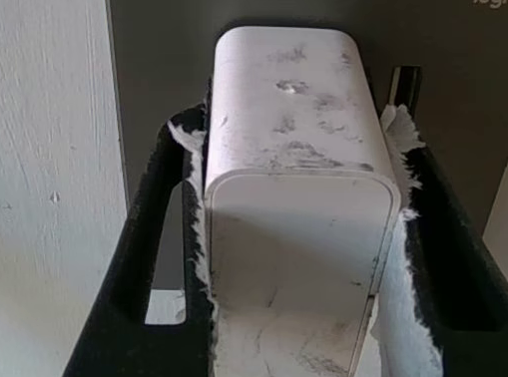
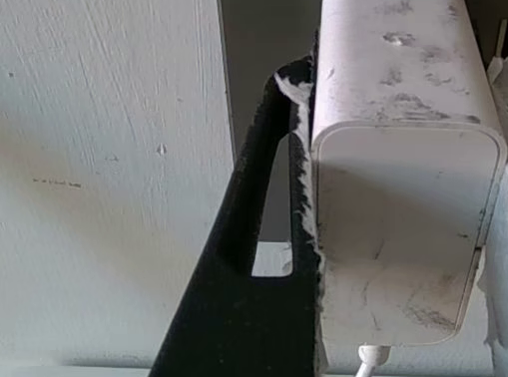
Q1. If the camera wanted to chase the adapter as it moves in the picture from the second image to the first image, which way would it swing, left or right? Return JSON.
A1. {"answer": "left"}

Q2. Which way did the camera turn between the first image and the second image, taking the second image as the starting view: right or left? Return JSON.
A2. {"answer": "right"}

